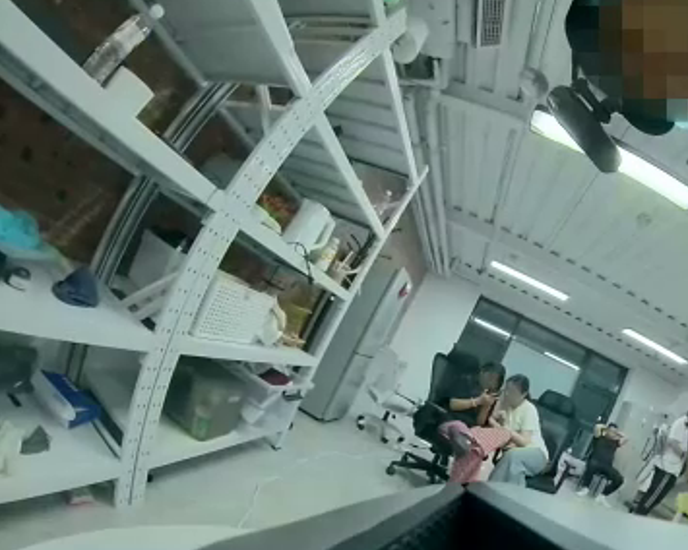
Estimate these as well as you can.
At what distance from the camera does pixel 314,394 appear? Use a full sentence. Relative to the camera, pixel 314,394 sits at a depth of 2.29 m.
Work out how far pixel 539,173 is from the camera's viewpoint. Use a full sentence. Pixel 539,173 sits 2.19 m from the camera.
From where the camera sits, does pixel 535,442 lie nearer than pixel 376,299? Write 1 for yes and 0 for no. 1
